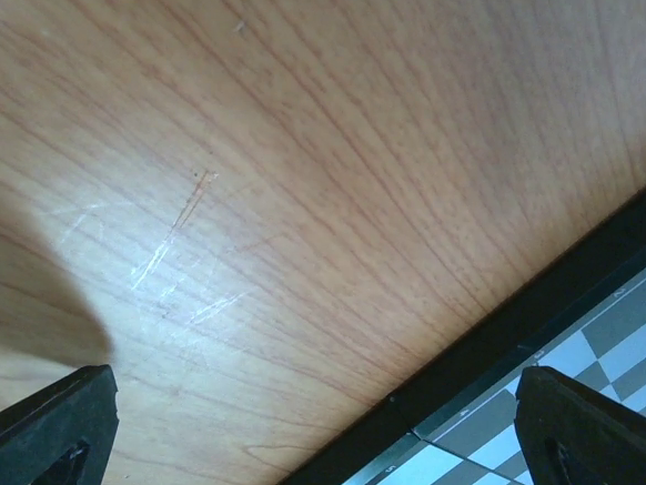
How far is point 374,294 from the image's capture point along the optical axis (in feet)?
0.40

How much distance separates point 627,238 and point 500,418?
7.9cm

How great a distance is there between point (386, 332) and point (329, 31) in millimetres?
89

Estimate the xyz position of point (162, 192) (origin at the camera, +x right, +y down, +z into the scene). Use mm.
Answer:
(-30, -9, 81)

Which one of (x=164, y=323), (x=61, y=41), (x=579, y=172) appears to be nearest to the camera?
(x=61, y=41)

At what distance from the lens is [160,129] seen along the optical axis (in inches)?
2.92

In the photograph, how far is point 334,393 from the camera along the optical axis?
14.3 cm

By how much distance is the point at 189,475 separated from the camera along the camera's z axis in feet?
0.46

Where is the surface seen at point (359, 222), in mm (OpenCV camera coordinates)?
(9, -5, 104)

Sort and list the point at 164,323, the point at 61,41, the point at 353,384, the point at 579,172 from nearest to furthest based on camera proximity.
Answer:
the point at 61,41, the point at 164,323, the point at 579,172, the point at 353,384

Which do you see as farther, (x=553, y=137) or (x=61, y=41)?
(x=553, y=137)

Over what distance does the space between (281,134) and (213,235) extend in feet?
0.08

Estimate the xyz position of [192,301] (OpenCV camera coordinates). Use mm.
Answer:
(-30, 13, 99)

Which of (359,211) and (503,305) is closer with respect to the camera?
(359,211)

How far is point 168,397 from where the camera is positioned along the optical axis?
115 mm

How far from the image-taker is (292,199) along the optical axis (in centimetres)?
9.3

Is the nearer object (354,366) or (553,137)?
(553,137)

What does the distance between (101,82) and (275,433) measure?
11.9 cm

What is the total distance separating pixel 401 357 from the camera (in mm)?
145

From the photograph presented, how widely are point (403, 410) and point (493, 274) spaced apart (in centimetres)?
5.6

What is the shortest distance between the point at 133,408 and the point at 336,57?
9.9cm

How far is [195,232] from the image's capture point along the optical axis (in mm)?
89

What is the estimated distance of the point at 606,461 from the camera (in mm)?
69
